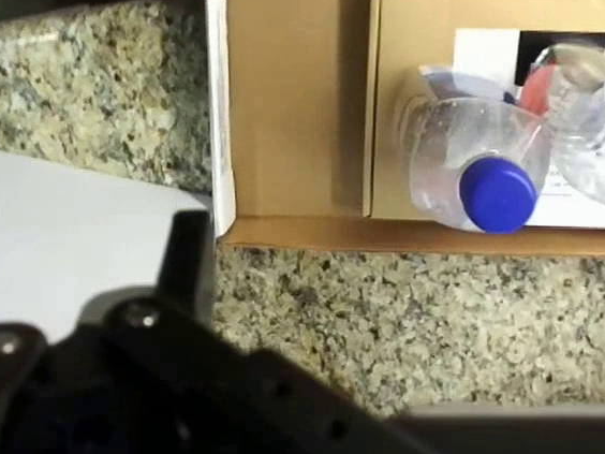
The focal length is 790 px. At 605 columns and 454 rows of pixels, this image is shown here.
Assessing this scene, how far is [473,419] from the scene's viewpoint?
10.1cm

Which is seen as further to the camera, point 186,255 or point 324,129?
point 324,129

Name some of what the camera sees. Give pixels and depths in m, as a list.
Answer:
- counter (431, 327): 0.587 m
- shallow cardboard tray (292, 102): 0.527 m

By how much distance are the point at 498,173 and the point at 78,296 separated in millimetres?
206

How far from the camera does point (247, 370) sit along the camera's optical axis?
98 mm

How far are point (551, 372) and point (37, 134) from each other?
412 mm

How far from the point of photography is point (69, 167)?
552 mm

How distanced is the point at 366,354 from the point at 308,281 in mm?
73

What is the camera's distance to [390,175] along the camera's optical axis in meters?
0.515

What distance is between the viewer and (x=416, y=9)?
1.565 feet

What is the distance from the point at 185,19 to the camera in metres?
0.514

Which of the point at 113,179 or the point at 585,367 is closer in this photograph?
the point at 113,179

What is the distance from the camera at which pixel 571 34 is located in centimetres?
47.9

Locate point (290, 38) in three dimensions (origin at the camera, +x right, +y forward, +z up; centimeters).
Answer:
(-0.8, 51.2, 12.5)

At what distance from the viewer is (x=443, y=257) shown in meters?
0.565

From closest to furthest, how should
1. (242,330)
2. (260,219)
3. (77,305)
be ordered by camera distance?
(77,305) < (260,219) < (242,330)

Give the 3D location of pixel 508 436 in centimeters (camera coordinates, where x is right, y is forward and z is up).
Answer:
(2.5, 9.7, -2.5)

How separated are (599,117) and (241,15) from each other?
24.6 cm
